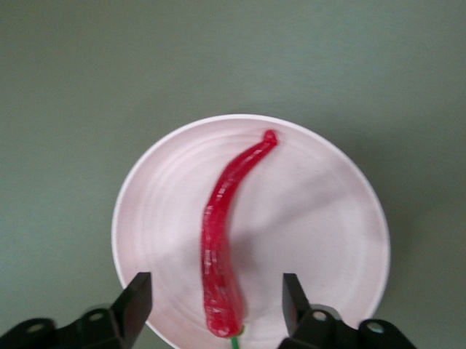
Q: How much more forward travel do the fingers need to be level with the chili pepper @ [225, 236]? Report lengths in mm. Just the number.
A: 56
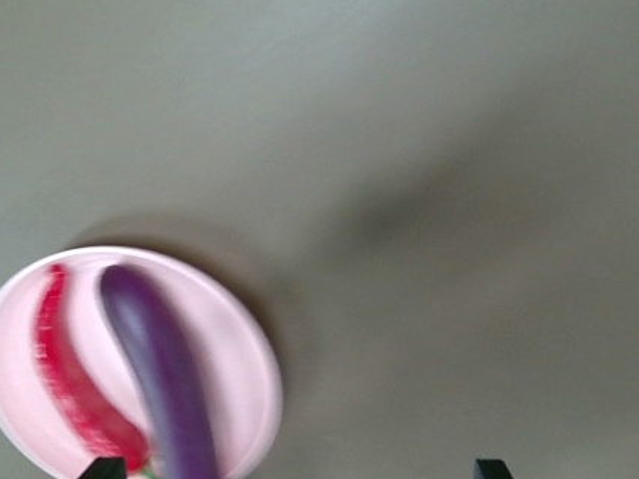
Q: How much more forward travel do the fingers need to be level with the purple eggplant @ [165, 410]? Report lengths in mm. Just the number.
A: 197
